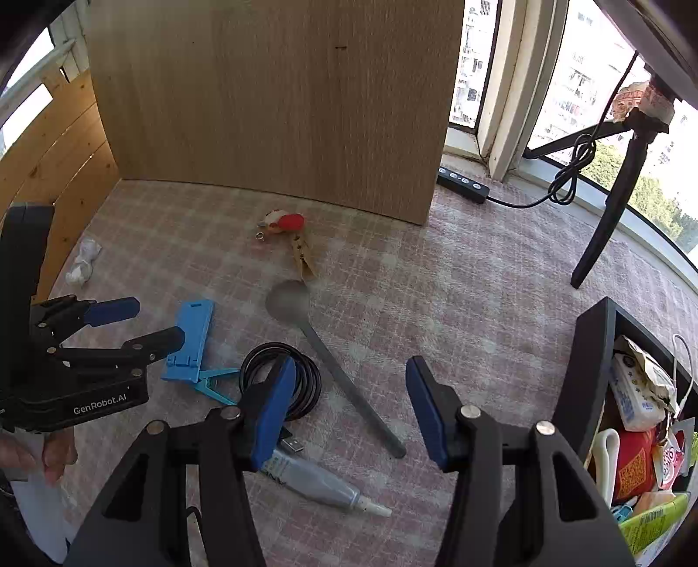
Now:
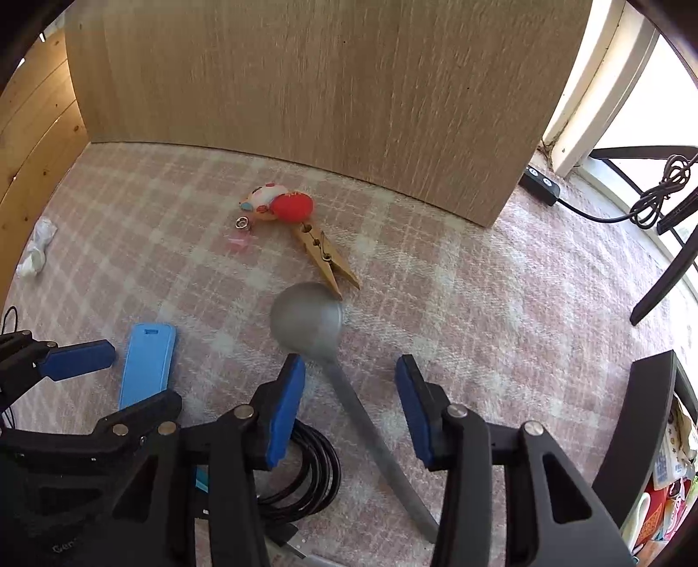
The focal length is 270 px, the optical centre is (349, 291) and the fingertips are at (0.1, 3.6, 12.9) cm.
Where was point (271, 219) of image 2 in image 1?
[278, 232]
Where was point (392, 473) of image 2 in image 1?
[355, 393]
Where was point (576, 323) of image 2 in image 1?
[504, 285]
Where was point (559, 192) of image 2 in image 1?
[488, 192]
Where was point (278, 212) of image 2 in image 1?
[283, 226]
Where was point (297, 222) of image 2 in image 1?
[293, 234]
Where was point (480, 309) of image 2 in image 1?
[416, 278]
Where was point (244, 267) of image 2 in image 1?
[261, 263]
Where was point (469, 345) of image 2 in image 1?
[408, 300]
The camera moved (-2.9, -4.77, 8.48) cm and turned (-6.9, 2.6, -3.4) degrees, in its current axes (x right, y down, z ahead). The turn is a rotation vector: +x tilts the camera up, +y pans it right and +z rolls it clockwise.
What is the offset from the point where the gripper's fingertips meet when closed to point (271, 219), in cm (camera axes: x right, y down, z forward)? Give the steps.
Match in image 1: (278, 232)
Lens distortion: small
Corrected for the turn = (278, 232) rotated by (6.9, -2.6, 3.4) degrees = (267, 191)
Shift in y = 191 - 219 = -28 px
Pixels from centre = 191 - 291 = -100 px
Depth = (focal length · move down - pixels from centre · move ahead) / shift = (270 · (-4.77) - (-100) · 8.48) / (-28) = (-1287.9 - (-848)) / (-28) = -439.9 / (-28) = 15.7 cm
Right of the camera ≈ -4.8 cm
Down from the camera ≈ -4.5 cm
From the fingertips = (right, down, depth) - fingertips = (-4.8, -4.5, 15.7) - (0.1, 3.6, 12.9) = (-4.9, -8.1, 2.8) cm
Between the fingers? no
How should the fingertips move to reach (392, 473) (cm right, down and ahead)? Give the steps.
Match in image 1: (355, 393)
Lens distortion: too large to triangulate
Estimated depth ≈ 11.7 cm
Right of the camera ≈ 2.3 cm
Down from the camera ≈ 9.6 cm
From the fingertips = (right, down, depth) - fingertips = (2.3, 9.6, 11.7) - (0.1, 3.6, 12.9) = (2.2, 6.0, -1.2) cm
Between the fingers? no
